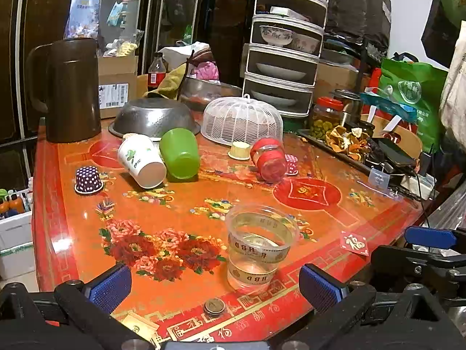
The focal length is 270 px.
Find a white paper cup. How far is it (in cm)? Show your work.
Pixel: (141, 162)
Edges: (128, 171), (158, 146)
Size in pixels = sqrt((158 - 128)^2 + (171 - 146)^2) = 39 px
Actual size: about 6.2 cm
Distance = focal length * actual size / size in pixels = 270 * 6.2 / 39 = 42.9 cm
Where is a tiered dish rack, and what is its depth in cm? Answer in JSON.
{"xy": [286, 44], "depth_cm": 66.6}
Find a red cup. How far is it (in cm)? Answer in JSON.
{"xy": [269, 158], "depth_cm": 46.8}
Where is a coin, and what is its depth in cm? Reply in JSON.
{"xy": [214, 307], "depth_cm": 25.2}
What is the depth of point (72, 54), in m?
0.480
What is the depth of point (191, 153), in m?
0.439
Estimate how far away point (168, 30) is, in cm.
114.9
